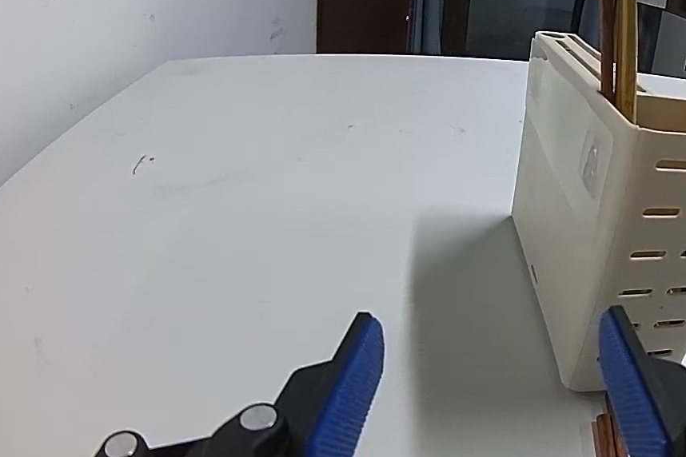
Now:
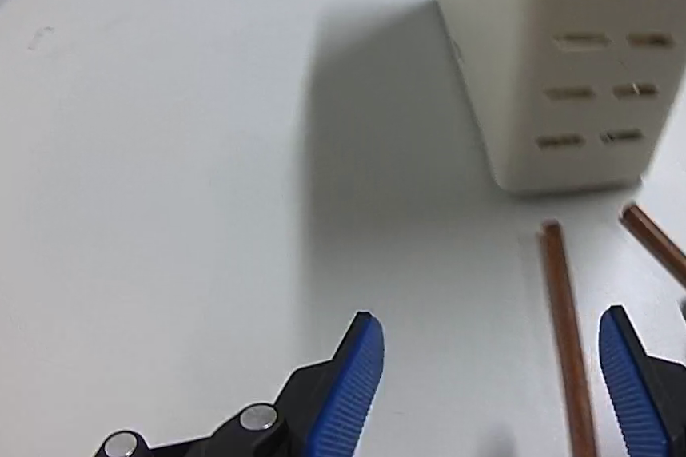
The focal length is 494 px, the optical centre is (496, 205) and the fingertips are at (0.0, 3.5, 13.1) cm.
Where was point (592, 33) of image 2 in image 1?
[643, 290]
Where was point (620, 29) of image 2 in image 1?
[663, 286]
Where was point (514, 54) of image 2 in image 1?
[591, 304]
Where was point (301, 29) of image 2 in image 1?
[396, 229]
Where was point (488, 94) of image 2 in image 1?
[562, 319]
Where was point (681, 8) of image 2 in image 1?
out of view
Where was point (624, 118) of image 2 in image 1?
[660, 341]
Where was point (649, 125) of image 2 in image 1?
[678, 346]
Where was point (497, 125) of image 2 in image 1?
[568, 344]
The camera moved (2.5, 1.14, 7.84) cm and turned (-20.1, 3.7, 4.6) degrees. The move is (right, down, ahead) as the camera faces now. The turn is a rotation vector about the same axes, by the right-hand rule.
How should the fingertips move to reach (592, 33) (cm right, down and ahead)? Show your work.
In image 1: (643, 290)
Lens distortion: too large to triangulate
Estimated depth ≈ 14.8 cm
Right of the camera ≈ 3.0 cm
Down from the camera ≈ -5.5 cm
From the fingertips = (right, down, depth) - fingertips = (3.0, -5.5, 14.8) - (0.0, 3.5, 13.1) = (3.0, -9.0, 1.7) cm
Between the fingers? no
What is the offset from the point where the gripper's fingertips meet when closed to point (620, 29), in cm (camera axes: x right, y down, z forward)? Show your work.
In image 1: (663, 286)
Lens distortion: too large to triangulate
Estimated depth ≈ 14.7 cm
Right of the camera ≈ 4.0 cm
Down from the camera ≈ -5.7 cm
From the fingertips = (right, down, depth) - fingertips = (4.0, -5.7, 14.7) - (0.0, 3.5, 13.1) = (4.0, -9.2, 1.6) cm
Between the fingers? no
